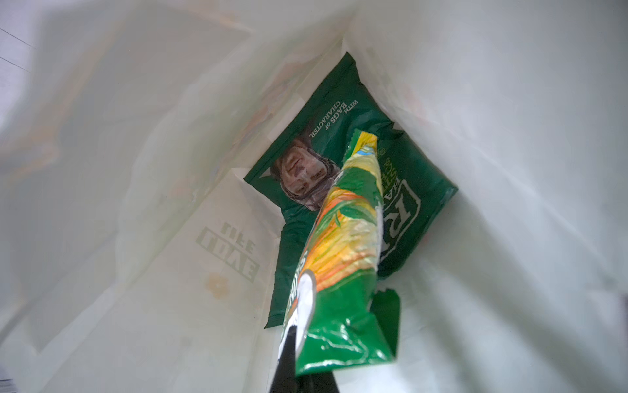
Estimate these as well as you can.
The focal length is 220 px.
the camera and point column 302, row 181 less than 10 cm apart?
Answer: No
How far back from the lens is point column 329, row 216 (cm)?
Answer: 10.7 cm
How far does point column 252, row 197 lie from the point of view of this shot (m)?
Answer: 0.280 m
